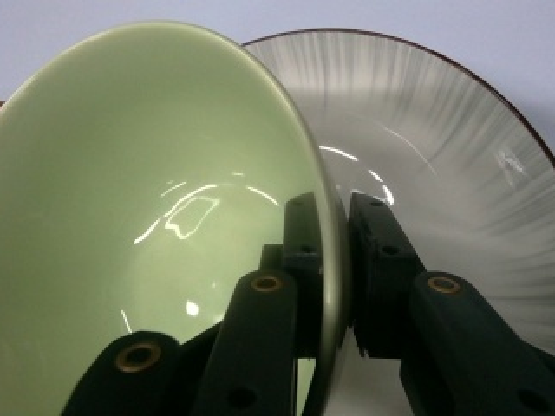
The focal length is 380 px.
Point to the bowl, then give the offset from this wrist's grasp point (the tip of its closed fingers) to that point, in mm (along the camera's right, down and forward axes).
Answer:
[129, 215], offset (-86, -5, 73)

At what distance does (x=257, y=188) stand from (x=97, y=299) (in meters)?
0.094

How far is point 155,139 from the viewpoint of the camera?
6.63 inches

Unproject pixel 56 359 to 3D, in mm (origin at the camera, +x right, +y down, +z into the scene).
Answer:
(-97, 67, 168)

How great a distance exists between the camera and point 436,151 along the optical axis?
124mm

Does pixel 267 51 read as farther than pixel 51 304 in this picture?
No

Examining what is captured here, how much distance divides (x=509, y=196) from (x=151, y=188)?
14.8 cm

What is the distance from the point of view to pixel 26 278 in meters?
0.171

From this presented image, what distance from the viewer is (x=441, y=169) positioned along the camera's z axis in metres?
0.123

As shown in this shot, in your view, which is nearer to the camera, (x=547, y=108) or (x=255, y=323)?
(x=255, y=323)

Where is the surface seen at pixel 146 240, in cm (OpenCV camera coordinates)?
(-6.3, 1.6, 18.6)

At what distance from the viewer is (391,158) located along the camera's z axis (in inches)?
5.33

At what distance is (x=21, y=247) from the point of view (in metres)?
0.170

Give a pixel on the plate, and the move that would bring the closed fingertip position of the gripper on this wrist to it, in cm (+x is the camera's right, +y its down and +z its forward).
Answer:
[465, 189], offset (4.6, -1.4, 0.5)

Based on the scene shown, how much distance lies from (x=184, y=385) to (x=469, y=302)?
50 mm

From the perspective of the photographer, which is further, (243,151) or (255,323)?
(243,151)

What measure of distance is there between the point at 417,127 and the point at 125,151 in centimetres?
12.5

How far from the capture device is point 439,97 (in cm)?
11.7

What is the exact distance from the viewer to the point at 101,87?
14.3 centimetres
